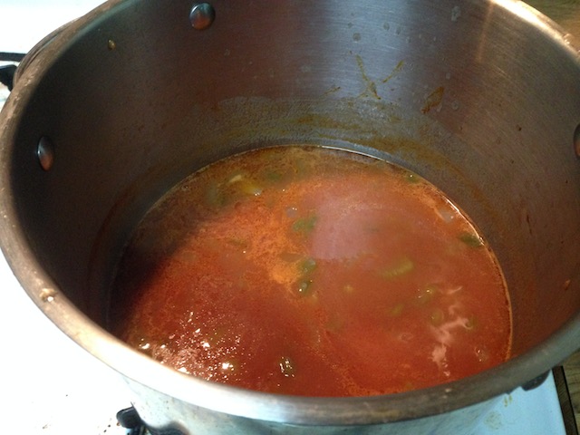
Operator: Looking at this photo, what's the depth of the chopped green vegetable at 398,268?
Robot: roughly 54.9 cm
Operator: How far into the scene is the spot at 234,45, counting from the camera?
Robot: roughly 56.6 cm
Operator: what is distance of the spot at 98,215 to the camera
Robot: roughly 53.1 cm
Operator: distance camera the spot at 542,144
Robot: roughly 51.9 cm
